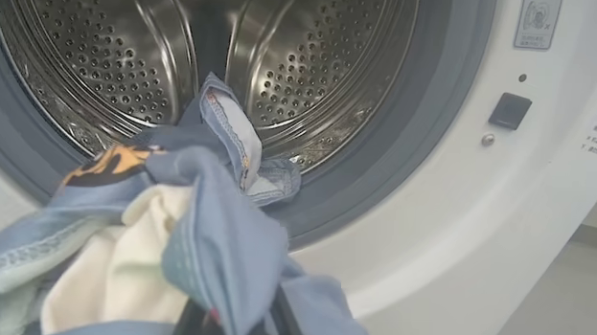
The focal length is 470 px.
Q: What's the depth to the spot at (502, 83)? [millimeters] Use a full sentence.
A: The spot at (502, 83) has a depth from the camera of 316 millimeters.
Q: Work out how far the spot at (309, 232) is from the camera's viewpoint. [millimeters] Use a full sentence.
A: From the viewpoint of this photo, the spot at (309, 232) is 353 millimeters away.
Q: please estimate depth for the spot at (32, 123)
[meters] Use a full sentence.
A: From the lens, the spot at (32, 123) is about 0.319 meters away.
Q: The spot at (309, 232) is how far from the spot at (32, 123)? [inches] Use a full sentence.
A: The vector from the spot at (32, 123) to the spot at (309, 232) has a length of 8.4 inches.
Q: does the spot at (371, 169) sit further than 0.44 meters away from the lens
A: No.
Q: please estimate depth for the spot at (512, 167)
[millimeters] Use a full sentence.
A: From where the picture was taken, the spot at (512, 167) is about 340 millimeters away.
